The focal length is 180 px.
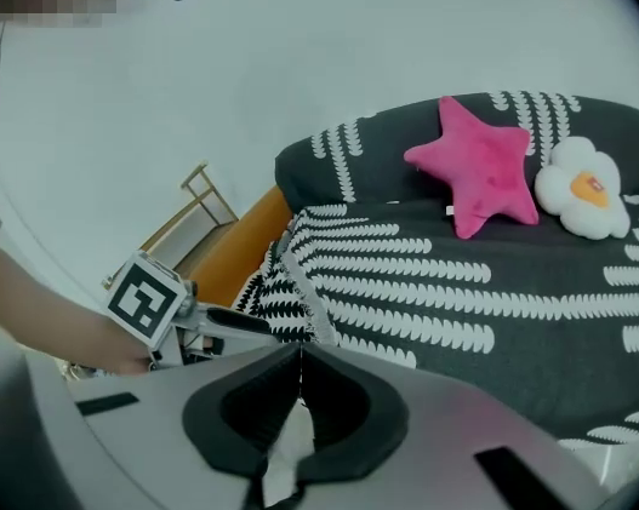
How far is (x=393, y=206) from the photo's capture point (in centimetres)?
58.8

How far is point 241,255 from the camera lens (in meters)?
0.566

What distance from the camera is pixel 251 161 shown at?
0.833 meters

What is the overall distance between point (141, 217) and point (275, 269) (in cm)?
88.7

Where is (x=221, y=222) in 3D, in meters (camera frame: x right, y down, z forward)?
(-0.645, -0.218, 1.100)

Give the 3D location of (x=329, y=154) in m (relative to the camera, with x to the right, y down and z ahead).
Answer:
(0.039, -0.361, 0.611)

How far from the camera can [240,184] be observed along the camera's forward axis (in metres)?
0.979

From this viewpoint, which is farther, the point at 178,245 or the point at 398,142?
the point at 178,245

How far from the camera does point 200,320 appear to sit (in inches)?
6.53

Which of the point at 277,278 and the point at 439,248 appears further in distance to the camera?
the point at 277,278

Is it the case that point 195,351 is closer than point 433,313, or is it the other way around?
point 195,351

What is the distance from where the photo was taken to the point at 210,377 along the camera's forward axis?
2.28 inches

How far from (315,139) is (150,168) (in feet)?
3.222

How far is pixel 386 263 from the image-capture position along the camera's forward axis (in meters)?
0.420

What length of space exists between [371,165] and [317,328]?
526mm

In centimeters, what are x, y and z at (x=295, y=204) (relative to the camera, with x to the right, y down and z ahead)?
(-9.9, -21.2, 73.8)

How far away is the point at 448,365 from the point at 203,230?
1297 millimetres

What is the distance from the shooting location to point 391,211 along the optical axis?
22.63 inches

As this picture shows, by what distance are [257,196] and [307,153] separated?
482mm

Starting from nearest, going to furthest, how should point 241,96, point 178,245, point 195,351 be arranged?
1. point 195,351
2. point 241,96
3. point 178,245

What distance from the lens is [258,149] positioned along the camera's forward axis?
0.771 m

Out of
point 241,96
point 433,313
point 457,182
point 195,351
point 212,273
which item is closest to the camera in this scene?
point 195,351

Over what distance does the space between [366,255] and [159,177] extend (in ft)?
3.971
